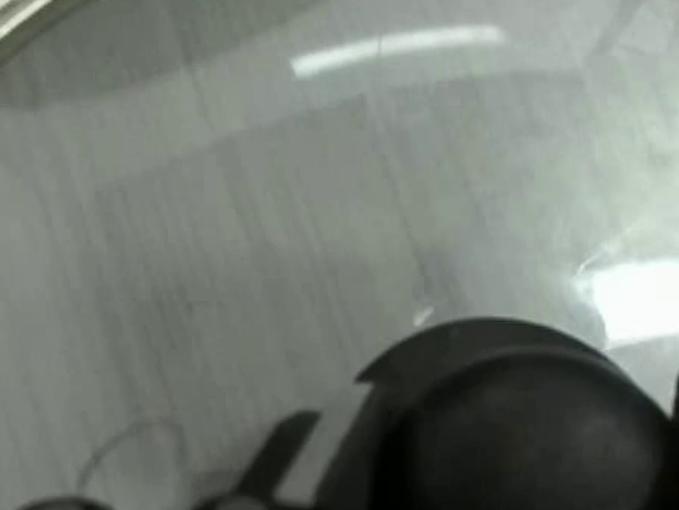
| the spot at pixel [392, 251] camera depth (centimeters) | 22 |
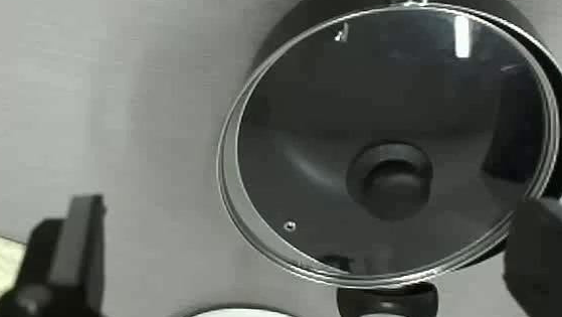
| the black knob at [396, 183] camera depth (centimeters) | 53 |
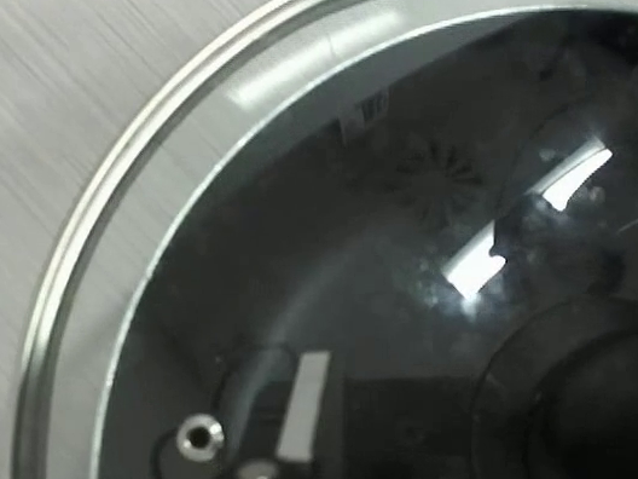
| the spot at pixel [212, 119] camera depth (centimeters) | 23 |
